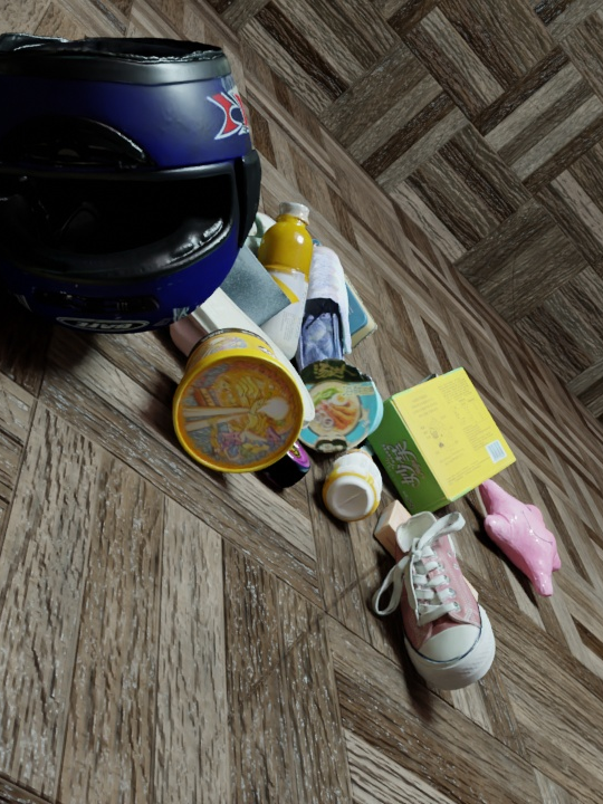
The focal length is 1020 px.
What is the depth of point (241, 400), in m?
0.913
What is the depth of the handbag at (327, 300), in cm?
135.5
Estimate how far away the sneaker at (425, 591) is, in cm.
104.7
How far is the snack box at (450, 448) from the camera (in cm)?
139.2
